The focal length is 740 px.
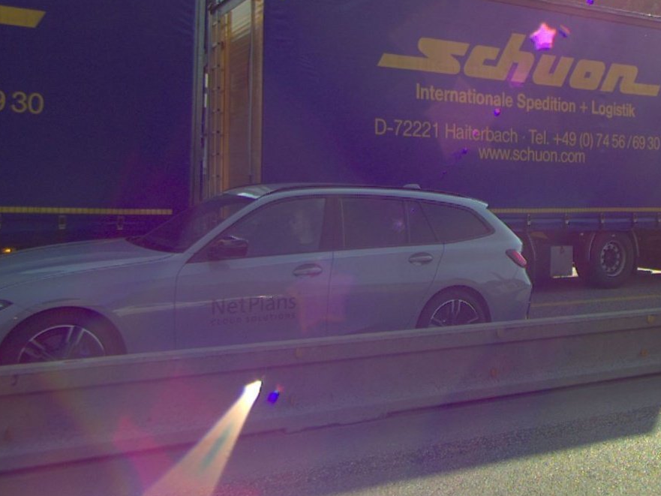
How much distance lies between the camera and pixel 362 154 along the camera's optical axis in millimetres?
8821

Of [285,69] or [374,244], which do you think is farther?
[285,69]

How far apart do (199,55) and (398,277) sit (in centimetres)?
374

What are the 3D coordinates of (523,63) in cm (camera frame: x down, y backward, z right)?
(-241, -969, 261)

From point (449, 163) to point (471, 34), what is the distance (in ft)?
5.48

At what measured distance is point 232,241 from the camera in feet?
17.4

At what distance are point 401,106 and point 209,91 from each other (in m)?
2.88

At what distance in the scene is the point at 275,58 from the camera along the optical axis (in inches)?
326

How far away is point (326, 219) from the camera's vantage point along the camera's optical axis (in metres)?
5.97

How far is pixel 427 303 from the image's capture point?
5.82 meters

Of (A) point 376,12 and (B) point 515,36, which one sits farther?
(B) point 515,36

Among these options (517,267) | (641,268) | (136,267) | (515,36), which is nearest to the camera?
(136,267)

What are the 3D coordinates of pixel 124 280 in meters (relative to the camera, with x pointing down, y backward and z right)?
(0.19, -4.93, -1.29)

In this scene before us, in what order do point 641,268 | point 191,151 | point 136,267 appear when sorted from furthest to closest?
point 641,268, point 191,151, point 136,267

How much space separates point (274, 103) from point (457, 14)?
2.75 m

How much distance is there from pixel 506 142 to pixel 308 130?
2864 millimetres

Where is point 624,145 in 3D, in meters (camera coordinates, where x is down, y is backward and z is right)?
(-1.45, -10.56, 4.40)

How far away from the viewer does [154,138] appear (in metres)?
7.88

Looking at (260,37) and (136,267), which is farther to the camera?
(260,37)

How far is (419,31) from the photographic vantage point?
29.5ft

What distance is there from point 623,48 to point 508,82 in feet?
7.41

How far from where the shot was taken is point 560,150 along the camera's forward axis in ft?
33.1

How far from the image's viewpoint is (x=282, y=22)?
27.3 feet
